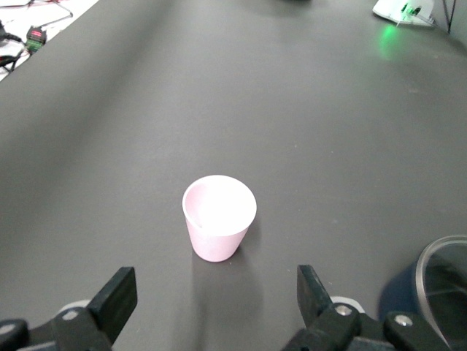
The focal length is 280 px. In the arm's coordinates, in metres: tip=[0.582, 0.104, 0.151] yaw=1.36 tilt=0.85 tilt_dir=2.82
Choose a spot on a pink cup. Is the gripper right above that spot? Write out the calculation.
Pink cup: pixel (220, 205)
Spot straight below the gripper: (209, 348)
Error right in the picture: about 0.004 m
Error up in the picture: about 0.140 m
Picture right, in the arm's axes = (cos(yaw), sin(yaw)) = (cos(1.36), sin(1.36)) = (0.209, 0.978)
Picture up, in the arm's axes = (-sin(yaw), cos(yaw)) = (-0.978, 0.209)
Move = error right * picture right + error up * picture up = 0.004 * (0.209, 0.978) + 0.140 * (-0.978, 0.209) = (-0.136, 0.033) m
New position = tip + move = (0.582, 0.104) + (-0.136, 0.033) = (0.446, 0.137) m
Distance to move = sqrt((-0.136)^2 + 0.033^2) = 0.140 m
Lined up (within 0.02 m)? 0.140 >= 0.02, so no
